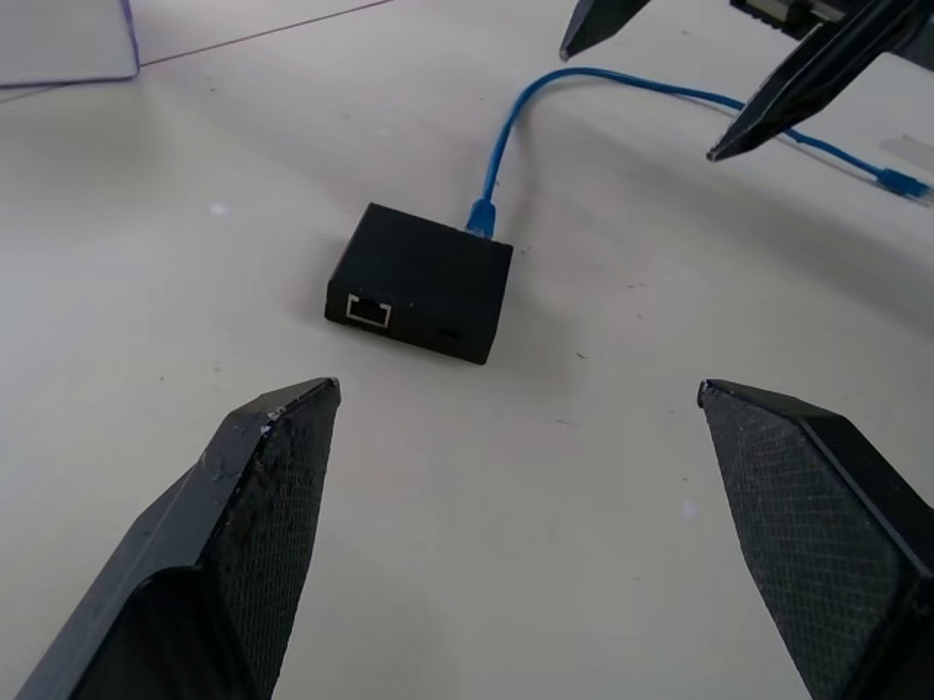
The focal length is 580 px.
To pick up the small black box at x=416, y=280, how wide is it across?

About 5.4cm, judging by the image.

